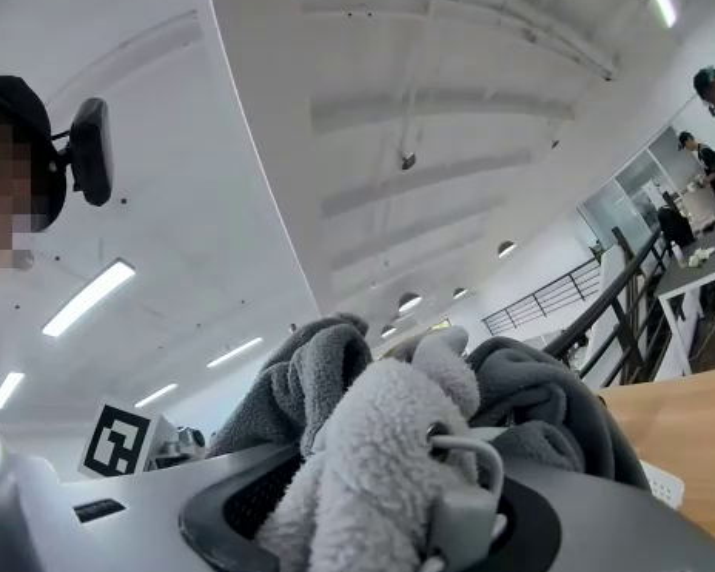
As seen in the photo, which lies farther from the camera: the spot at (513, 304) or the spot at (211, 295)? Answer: The spot at (513, 304).
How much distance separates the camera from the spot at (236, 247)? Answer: 10.1ft.
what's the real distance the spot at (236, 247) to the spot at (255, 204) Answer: 2.4ft.
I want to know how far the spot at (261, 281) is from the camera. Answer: 12.8ft.
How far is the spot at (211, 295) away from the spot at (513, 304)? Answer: 24.6ft.
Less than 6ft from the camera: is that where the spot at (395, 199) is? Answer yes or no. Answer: No.
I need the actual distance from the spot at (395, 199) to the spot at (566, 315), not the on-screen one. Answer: 17.1ft.
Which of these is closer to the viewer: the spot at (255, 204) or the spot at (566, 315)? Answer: The spot at (255, 204).
